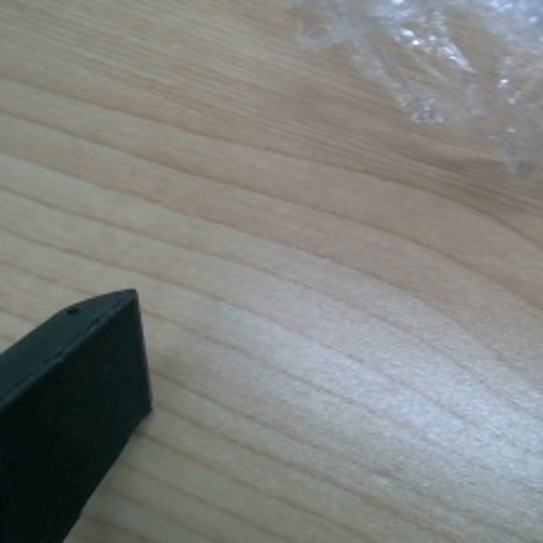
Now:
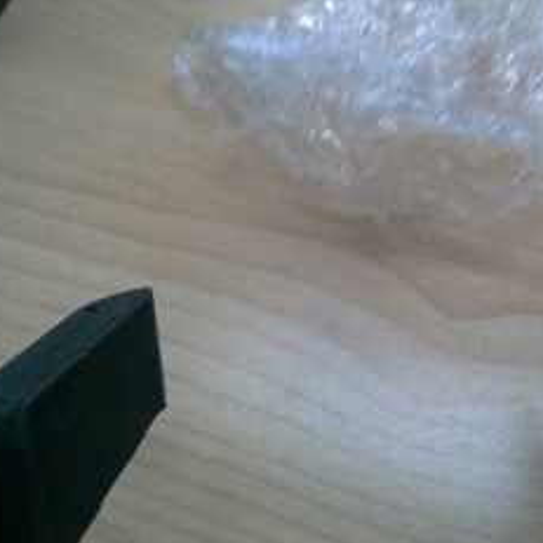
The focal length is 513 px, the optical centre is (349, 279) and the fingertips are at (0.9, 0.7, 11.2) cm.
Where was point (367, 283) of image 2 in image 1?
[487, 246]
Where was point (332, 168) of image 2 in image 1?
[446, 97]
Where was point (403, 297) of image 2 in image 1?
[532, 267]
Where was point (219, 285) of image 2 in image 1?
[295, 237]
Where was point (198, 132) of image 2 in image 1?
[265, 44]
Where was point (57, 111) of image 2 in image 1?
[84, 10]
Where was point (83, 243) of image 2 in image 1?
[119, 173]
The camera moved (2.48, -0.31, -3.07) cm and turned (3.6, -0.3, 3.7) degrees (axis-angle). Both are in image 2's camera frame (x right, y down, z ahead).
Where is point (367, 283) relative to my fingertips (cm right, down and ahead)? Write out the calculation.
Same point in image 1: (487, 246)
Lens distortion: small
Corrected for the turn = (487, 246) rotated by (-3.6, 0.3, -3.7) degrees = (488, 269)
Shift in x = 488 - 367 = 121 px
Pixels from centre = 488 - 349 = 139 px
Depth = (focal length * move right - pixels from centre * move ahead) / shift = (513 * 2.48 - 139 * (-3.07)) / 121 = (1272.24 - (-426.73)) / 121 = 1698.97 / 121 = 14.0 cm
Right of the camera = (x - centre x) * depth / focal length = (367 - 349) * 14.0 / 513 = 0.5 cm
Down from the camera = (y - centre y) * depth / focal length = (283 - 279) * 14.0 / 513 = 0.1 cm
From the fingertips = (right, down, depth) - fingertips = (0.5, 0.1, 14.0) - (0.9, 0.7, 11.2) = (-0.4, -0.6, 2.8) cm
Between the fingers? no
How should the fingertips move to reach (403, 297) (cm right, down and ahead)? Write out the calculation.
Same point in image 1: (532, 267)
Lens distortion: small
Corrected for the turn = (532, 267) rotated by (-3.6, 0.3, -3.7) degrees = (535, 287)
Shift in x = 535 - 403 = 132 px
Pixels from centre = 535 - 349 = 186 px
Depth = (focal length * move right - pixels from centre * move ahead) / shift = (513 * 2.48 - 186 * (-3.07)) / 132 = (1272.24 - (-571.02)) / 132 = 1843.26 / 132 = 14.0 cm
Right of the camera = (x - centre x) * depth / focal length = (403 - 349) * 14.0 / 513 = 1.5 cm
Down from the camera = (y - centre y) * depth / focal length = (297 - 279) * 14.0 / 513 = 0.5 cm
From the fingertips = (right, down, depth) - fingertips = (1.5, 0.5, 14.0) - (0.9, 0.7, 11.2) = (0.6, -0.2, 2.8) cm
Between the fingers? no
